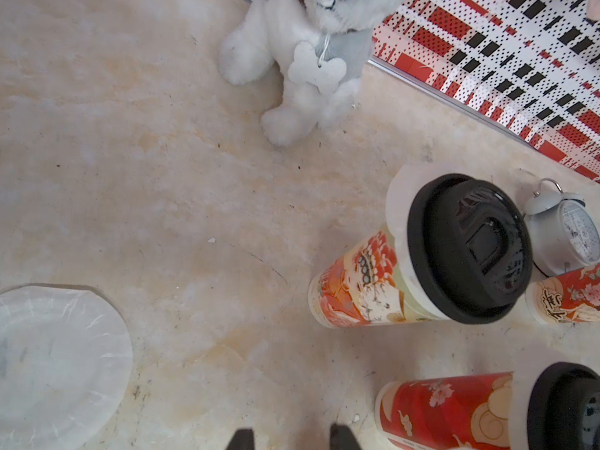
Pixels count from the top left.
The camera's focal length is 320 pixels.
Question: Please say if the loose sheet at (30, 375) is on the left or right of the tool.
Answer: Easy: left.

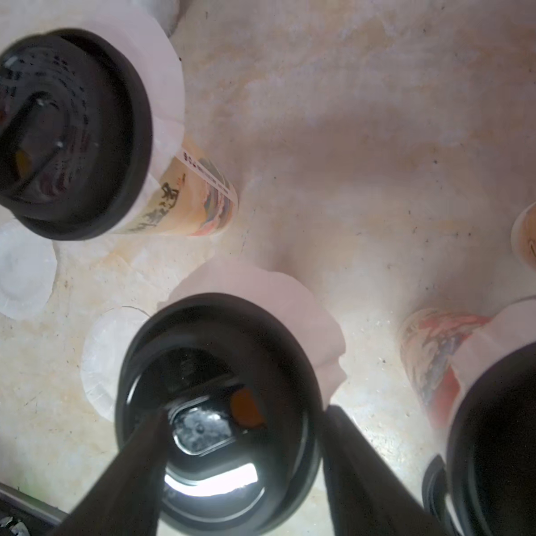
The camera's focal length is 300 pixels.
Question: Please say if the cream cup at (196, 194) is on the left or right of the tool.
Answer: Easy: left.

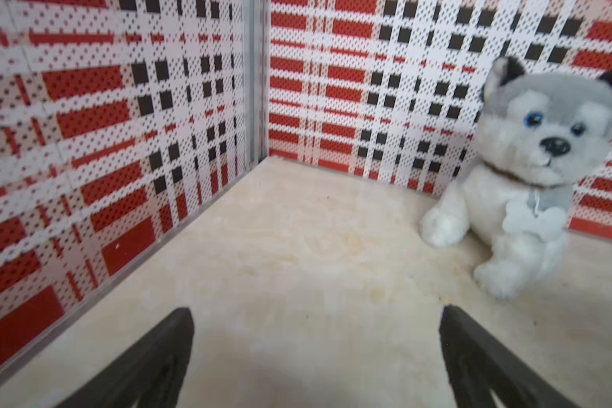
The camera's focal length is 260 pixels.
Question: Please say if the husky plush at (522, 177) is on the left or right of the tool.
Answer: Easy: right.

